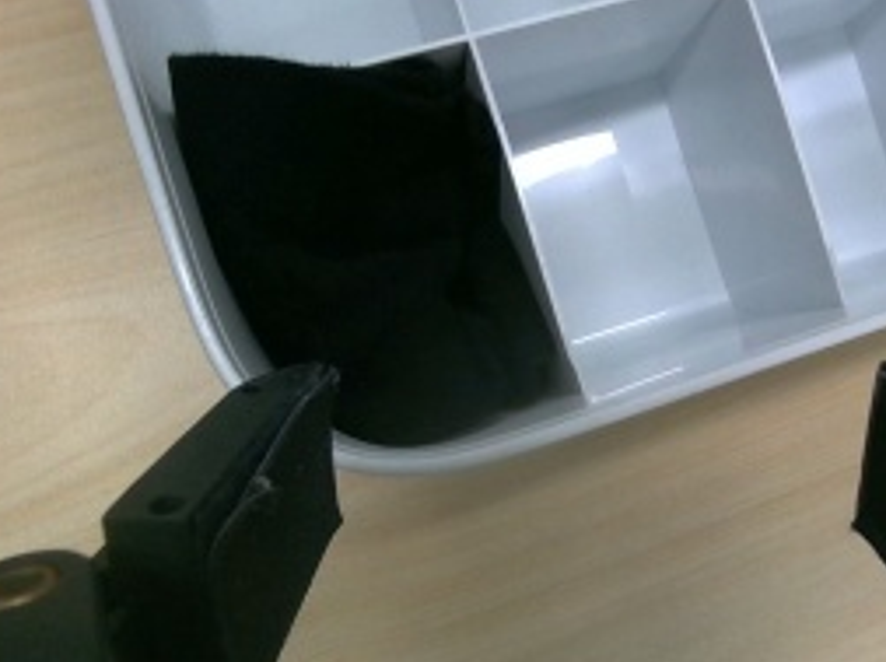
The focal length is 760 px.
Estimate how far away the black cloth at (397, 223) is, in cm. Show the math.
Physical size ≈ 6.0 cm
Endpoints: (225, 270), (499, 196)
Size in the image = √((499 − 225)² + (270 − 196)²) = 284 px
Depth = focal length × physical size / size in the image = 760 × 6.0 / 284 = 16.1 cm
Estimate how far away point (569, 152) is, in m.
0.211
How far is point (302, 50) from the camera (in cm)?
20.0
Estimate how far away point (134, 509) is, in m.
0.065
